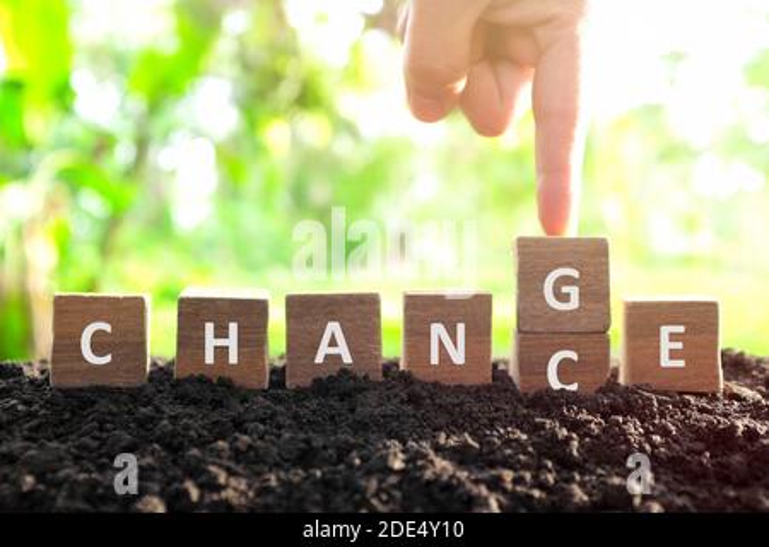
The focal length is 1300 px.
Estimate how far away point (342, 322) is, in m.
0.402
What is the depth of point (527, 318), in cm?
40.3
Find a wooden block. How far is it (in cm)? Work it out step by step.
Location: (672, 346)
Endpoints: (624, 329), (720, 363)
Apparent size = √((720 − 624)² + (363 − 329)²) = 102 px
True size ≈ 3.2 cm
Depth = focal length × true size ÷ apparent size = 1300 × 3.2 ÷ 102 = 40.8 cm
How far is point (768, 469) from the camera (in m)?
0.350
